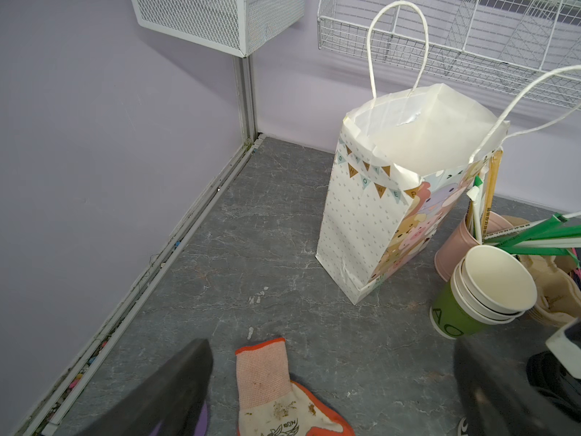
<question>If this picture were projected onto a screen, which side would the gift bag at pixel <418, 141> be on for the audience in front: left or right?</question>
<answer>right</answer>
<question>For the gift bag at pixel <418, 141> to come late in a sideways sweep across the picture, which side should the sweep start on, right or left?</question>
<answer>left</answer>
